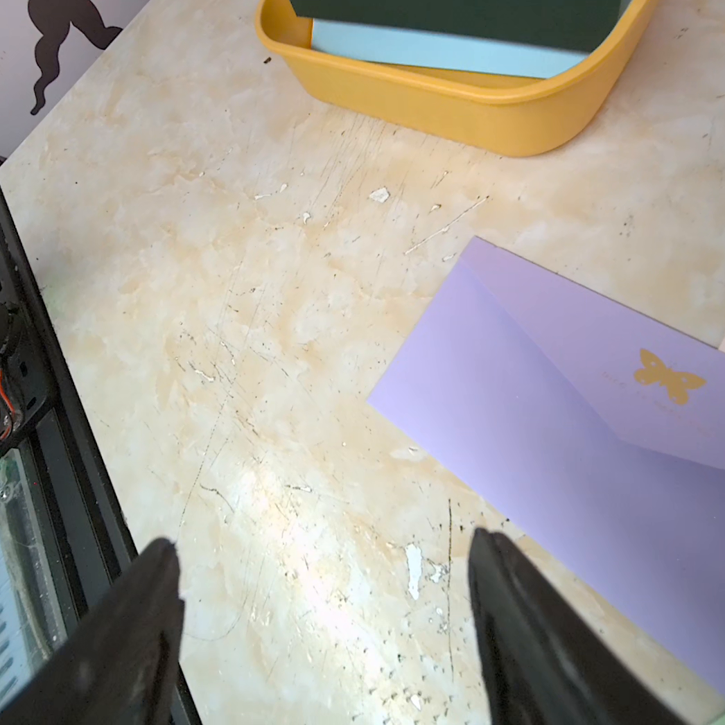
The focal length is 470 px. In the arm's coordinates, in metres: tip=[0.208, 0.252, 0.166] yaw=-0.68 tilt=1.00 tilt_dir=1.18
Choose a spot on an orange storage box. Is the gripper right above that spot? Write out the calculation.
Orange storage box: at (515, 116)
Spot straight below the gripper: (460, 558)
Gap right in the image ≈ 0.060 m
Gap up in the image ≈ 0.187 m
Image right, in the arm's axes = (cos(yaw), sin(yaw)) = (cos(-0.68), sin(-0.68)) = (0.778, -0.629)
Image up, in the arm's axes = (-sin(yaw), cos(yaw)) = (0.629, 0.778)
Move = gap right × image right + gap up × image up = 0.060 × (0.778, -0.629) + 0.187 × (0.629, 0.778) = (0.164, 0.108) m
Goal = tip + move = (0.208, 0.252) + (0.164, 0.108) = (0.372, 0.360) m
Distance to move = √(0.164² + 0.108²) = 0.196 m
Lined up (within 0.02 m)? 0.196 ≥ 0.02, so no
